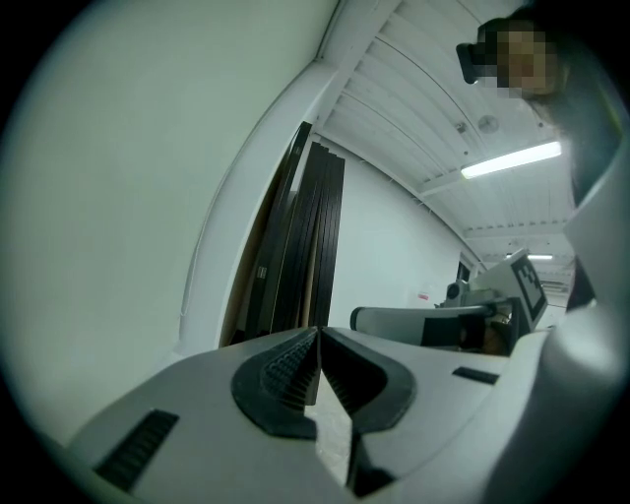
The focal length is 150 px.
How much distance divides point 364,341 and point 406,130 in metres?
2.15

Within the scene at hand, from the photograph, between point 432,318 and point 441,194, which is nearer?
point 432,318

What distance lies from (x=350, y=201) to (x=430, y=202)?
4.893 ft

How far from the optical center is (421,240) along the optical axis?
1.92m

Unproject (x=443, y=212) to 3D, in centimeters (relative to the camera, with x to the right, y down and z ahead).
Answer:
(220.4, -68.8, 202.8)

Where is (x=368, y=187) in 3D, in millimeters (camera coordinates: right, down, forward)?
(702, -845, 1783)

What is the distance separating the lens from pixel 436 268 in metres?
1.97

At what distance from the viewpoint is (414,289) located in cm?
183.5

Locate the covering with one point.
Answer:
(118,197)

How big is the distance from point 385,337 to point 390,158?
241.7 centimetres

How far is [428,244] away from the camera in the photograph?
6.413ft

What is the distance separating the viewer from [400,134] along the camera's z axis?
1.35 meters

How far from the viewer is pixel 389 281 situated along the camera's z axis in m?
1.74

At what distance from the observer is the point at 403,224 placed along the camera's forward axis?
1857mm

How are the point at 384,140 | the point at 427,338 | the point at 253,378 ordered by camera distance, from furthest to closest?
the point at 384,140
the point at 427,338
the point at 253,378

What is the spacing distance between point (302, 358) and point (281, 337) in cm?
2.1

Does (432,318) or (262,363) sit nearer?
(262,363)

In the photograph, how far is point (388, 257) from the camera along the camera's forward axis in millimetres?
1761
